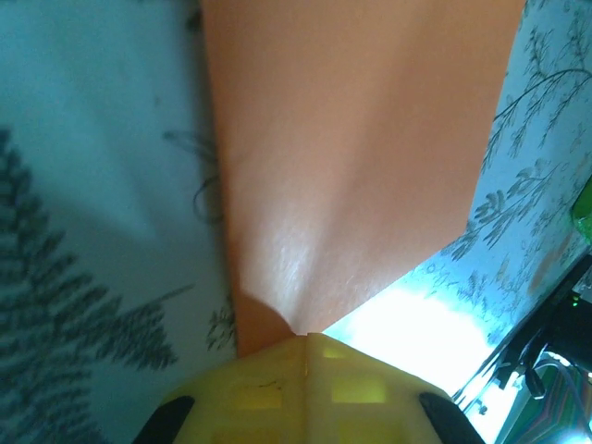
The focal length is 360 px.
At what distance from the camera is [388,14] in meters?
0.067

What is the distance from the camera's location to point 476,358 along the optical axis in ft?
0.812

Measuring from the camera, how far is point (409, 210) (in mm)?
103

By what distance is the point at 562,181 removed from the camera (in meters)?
0.206

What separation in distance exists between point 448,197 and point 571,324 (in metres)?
0.328

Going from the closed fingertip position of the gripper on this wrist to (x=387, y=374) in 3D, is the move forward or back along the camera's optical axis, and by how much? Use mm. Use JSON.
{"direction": "back", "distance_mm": 24}

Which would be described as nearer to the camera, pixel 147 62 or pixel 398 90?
pixel 147 62

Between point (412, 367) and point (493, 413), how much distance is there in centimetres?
31.7

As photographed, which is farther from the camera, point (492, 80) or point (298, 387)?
point (492, 80)

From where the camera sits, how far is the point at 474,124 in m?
0.108

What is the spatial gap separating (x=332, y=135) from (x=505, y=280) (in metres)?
0.187

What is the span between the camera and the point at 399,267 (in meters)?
0.113

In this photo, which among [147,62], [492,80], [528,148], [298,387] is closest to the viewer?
[147,62]

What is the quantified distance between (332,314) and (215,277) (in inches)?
1.72

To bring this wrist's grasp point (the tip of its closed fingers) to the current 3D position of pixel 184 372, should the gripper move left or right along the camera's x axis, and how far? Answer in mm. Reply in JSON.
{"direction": "left", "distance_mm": 24}

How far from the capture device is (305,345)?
0.084 metres

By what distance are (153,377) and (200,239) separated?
0.028m

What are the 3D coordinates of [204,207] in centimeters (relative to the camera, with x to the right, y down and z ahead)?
(-1.5, -0.2, 5.8)

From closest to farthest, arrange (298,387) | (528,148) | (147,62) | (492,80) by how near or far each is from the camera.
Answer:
(147,62) < (298,387) < (492,80) < (528,148)

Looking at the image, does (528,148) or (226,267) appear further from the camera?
(528,148)

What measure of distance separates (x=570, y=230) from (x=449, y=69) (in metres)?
0.266

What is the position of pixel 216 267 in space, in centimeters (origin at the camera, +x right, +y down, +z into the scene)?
(-1.5, 0.8, 6.5)

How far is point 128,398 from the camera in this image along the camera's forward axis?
0.209 ft

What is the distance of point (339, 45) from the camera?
6.3 cm

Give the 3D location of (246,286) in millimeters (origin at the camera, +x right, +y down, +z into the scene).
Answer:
(-11, 13, 72)

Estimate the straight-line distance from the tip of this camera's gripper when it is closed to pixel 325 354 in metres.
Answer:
0.015

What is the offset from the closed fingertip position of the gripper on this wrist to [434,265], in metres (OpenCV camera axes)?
(0.047, -0.019, 0.037)
